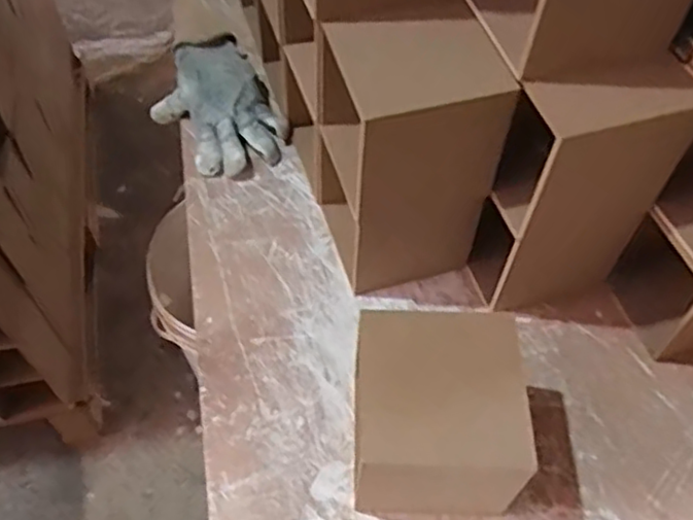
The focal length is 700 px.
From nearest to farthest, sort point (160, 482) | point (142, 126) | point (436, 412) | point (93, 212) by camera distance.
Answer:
point (436, 412) → point (160, 482) → point (93, 212) → point (142, 126)

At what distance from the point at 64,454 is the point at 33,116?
2.038 feet

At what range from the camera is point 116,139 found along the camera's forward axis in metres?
1.754

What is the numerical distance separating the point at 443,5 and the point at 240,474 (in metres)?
0.385

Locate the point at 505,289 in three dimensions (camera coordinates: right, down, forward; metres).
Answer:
(0.129, 0.025, 0.592)

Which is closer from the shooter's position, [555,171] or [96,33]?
[555,171]

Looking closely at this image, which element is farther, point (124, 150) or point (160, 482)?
point (124, 150)

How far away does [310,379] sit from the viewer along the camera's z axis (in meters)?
0.587

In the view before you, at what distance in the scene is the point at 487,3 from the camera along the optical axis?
52.6 cm

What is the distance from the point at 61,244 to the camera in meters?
1.232

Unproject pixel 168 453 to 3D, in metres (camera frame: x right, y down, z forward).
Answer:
(-0.321, 0.348, 1.238)

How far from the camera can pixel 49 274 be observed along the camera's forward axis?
3.923 feet

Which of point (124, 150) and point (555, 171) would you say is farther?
point (124, 150)

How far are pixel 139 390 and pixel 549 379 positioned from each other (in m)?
0.945

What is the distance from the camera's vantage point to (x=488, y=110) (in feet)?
1.573

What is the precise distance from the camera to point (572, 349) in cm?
60.7

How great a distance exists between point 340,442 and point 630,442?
0.737 feet

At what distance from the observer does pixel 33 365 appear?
1.059m

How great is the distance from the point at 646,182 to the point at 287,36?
328 mm

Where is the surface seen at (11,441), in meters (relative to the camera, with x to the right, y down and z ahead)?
(-0.626, 0.339, 1.263)

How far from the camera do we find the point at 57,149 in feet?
4.112

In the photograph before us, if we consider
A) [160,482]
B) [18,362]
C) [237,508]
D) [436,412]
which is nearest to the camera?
[436,412]

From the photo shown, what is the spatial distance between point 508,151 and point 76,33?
169.4 cm
